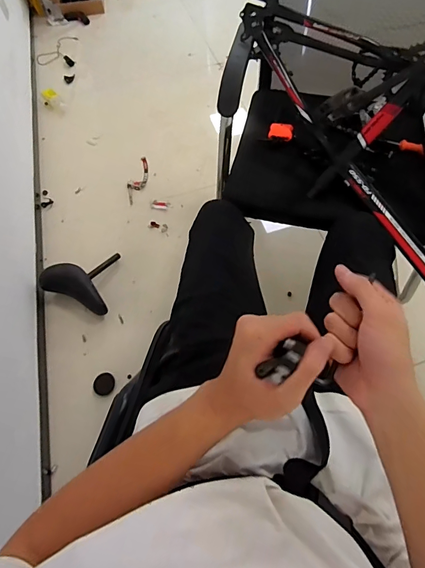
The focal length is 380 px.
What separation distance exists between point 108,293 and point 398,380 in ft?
3.286

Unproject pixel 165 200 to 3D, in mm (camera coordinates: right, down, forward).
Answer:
(-173, -314, 1365)

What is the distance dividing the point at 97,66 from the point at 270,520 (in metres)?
2.016

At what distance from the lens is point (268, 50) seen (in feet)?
2.405

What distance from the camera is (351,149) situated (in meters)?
0.746

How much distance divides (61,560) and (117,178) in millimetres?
1279

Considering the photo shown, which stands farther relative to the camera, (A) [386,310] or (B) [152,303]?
(B) [152,303]

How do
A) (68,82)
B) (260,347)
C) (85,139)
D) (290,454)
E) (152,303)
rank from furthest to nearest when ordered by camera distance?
(68,82), (85,139), (152,303), (290,454), (260,347)

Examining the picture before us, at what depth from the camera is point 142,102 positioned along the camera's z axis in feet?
5.288

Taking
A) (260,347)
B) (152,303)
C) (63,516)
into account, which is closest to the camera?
(260,347)

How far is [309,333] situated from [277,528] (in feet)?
0.546

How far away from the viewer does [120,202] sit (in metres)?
1.370

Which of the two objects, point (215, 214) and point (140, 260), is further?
point (140, 260)

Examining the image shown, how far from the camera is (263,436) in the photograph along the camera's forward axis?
451 millimetres

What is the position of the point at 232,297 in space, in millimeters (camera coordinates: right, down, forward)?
(32, 15, 629)

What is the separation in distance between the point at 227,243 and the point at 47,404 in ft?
2.212

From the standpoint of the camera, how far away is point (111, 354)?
1.135 meters

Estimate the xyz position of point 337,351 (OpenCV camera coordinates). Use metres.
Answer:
(0.114, 0.056, 0.370)

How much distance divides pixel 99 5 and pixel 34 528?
248.1cm

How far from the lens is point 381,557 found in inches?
16.65

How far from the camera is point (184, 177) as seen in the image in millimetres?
1401

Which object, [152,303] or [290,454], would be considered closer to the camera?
[290,454]

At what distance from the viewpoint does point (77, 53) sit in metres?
1.878
